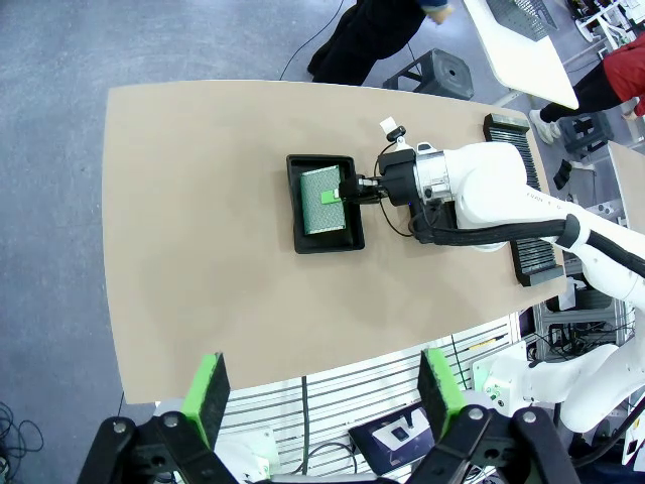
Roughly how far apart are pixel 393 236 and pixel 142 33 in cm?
165.4

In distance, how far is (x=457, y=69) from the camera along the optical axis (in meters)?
1.57

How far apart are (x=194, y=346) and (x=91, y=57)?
1614mm

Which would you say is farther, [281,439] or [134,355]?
[281,439]

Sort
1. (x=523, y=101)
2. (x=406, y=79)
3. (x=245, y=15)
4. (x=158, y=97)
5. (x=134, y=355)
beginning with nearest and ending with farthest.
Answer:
(x=134, y=355), (x=158, y=97), (x=245, y=15), (x=406, y=79), (x=523, y=101)

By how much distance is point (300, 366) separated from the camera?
644 millimetres

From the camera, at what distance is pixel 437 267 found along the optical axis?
78.5 centimetres

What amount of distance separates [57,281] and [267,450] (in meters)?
1.11

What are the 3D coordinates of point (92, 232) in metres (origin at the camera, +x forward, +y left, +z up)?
(1.281, 0.945, 0.061)

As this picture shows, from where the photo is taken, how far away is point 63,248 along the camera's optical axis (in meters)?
1.22

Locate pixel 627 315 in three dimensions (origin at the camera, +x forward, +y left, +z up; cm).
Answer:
(142.1, -162.3, -36.2)

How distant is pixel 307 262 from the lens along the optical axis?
680 mm

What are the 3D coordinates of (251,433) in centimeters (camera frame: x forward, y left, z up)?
(70.9, 15.6, -40.4)

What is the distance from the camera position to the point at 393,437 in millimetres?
765

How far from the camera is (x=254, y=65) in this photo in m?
1.65

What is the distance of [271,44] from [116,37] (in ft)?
2.71

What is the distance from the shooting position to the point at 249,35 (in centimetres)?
166.9

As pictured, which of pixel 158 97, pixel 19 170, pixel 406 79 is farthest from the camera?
pixel 406 79

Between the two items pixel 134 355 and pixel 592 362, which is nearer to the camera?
pixel 134 355

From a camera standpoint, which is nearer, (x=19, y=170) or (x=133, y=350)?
(x=133, y=350)

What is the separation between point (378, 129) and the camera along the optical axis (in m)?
0.79

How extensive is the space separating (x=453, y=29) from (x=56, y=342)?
3108 millimetres

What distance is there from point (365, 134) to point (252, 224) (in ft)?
1.07
